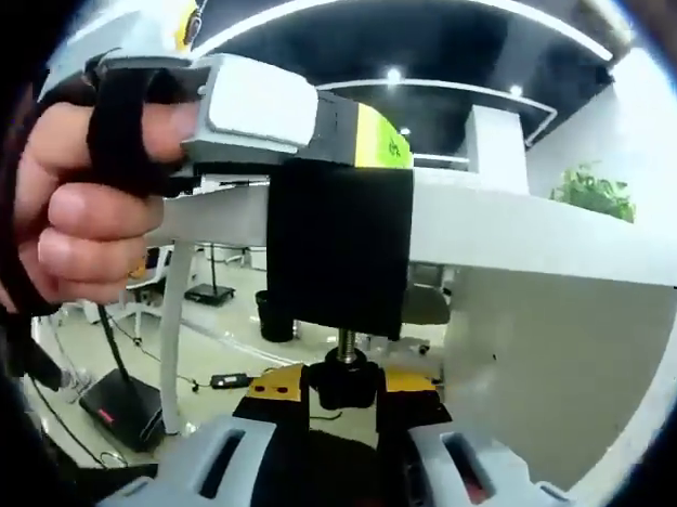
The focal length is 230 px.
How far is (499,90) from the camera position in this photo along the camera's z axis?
1891 mm

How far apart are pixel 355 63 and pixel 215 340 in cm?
340.3

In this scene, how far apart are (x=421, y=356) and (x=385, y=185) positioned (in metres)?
1.356

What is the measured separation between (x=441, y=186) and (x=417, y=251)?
2.1 centimetres

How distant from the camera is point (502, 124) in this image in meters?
2.180

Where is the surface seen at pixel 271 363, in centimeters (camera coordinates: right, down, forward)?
(-39.1, 63.0, 116.8)

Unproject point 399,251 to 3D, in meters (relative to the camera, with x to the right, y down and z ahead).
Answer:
(0.018, -0.001, 0.066)

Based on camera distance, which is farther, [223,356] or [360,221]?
[223,356]

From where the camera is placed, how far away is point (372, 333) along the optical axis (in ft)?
0.235

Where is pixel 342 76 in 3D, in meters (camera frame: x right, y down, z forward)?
(0.037, -2.498, 2.511)

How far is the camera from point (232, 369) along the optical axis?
1.040 meters

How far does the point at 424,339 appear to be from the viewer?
1357mm

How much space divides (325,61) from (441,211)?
3.362 meters

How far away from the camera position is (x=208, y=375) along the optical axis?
0.943 m

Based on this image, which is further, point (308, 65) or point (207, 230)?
point (308, 65)

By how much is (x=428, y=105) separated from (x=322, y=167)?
3998mm

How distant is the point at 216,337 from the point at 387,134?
165.4cm

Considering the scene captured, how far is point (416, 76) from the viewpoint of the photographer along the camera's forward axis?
2.266 metres

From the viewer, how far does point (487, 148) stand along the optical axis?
7.567 ft

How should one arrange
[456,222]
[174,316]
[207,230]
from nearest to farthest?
[456,222]
[207,230]
[174,316]

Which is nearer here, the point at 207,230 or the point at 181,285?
the point at 207,230

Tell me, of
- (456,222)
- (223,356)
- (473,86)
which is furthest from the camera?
(473,86)

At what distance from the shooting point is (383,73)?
233.8cm
